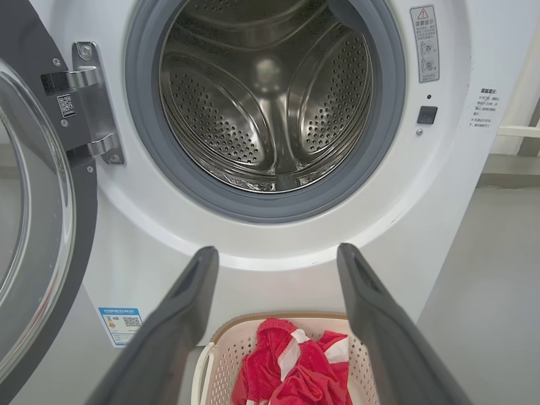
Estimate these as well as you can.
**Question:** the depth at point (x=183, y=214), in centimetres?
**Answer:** 46.3

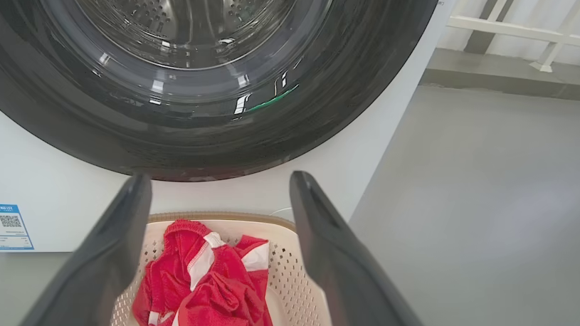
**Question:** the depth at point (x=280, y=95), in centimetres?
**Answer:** 41.4

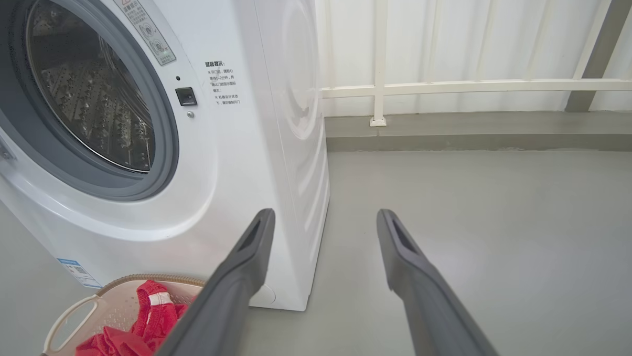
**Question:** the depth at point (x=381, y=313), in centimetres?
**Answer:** 55.4

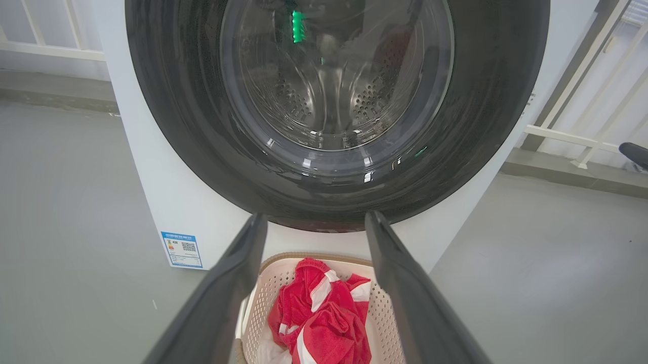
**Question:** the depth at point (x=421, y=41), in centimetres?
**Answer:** 31.6

